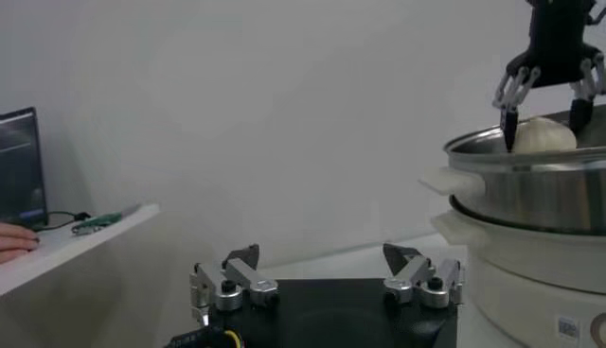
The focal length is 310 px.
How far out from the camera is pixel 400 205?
68.6 cm

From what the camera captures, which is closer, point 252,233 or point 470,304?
point 470,304

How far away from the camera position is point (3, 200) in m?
0.618

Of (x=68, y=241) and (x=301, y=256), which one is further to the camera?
(x=301, y=256)

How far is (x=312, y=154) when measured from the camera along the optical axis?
67.1 cm

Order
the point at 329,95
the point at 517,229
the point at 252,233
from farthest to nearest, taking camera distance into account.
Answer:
the point at 252,233, the point at 329,95, the point at 517,229

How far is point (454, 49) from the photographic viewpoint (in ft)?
2.039

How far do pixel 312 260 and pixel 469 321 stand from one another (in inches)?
14.03

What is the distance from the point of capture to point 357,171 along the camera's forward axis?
675mm

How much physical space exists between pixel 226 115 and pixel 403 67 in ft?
1.251

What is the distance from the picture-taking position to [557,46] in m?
0.354

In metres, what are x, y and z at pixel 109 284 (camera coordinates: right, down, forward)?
(-0.467, 0.255, 0.732)

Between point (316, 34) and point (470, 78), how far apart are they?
325 millimetres

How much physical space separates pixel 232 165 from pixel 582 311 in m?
0.593

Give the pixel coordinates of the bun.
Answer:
[544,135]

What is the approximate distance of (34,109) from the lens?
62.5 centimetres

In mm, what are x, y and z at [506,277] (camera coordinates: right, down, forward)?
(219, 110, 337)

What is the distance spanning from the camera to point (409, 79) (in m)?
0.636
